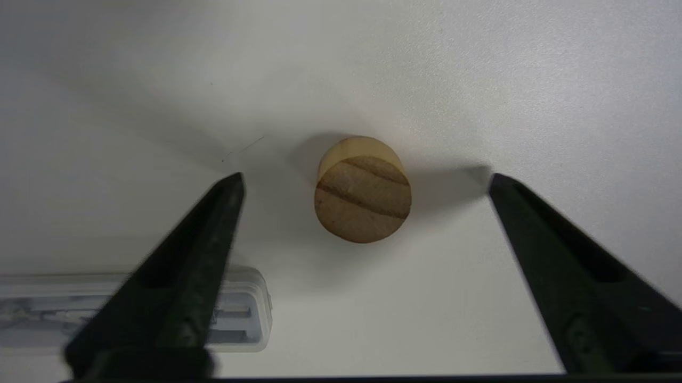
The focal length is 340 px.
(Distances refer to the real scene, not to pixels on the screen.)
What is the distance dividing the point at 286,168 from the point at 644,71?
127mm

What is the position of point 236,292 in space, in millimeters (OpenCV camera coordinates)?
(-41, 42, 138)

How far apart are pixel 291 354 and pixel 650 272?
0.168 m

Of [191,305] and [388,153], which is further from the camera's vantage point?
[388,153]

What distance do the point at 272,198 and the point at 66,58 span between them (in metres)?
0.084

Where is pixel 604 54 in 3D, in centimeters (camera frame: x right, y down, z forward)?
(8.7, -4.4, 11.1)

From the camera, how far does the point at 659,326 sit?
0.065 m

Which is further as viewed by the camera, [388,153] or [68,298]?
[68,298]

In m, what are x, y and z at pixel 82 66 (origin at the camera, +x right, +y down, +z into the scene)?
(-0.087, -0.042, 0.116)

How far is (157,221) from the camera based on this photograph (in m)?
0.142

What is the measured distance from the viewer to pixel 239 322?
145mm

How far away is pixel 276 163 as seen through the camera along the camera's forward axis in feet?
0.426

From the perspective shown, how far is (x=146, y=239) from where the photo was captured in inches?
5.74

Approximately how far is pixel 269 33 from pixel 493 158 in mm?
90

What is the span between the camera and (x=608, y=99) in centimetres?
11.7

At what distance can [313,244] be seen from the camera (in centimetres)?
14.5

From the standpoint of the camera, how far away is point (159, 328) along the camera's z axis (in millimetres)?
65

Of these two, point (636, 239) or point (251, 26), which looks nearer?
point (251, 26)

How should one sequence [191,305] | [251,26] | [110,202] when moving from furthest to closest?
[110,202] > [251,26] > [191,305]

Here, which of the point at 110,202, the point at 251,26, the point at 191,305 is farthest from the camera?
the point at 110,202

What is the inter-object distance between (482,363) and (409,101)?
140 mm

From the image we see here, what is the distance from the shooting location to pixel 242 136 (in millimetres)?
126

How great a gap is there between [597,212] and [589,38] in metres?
0.067
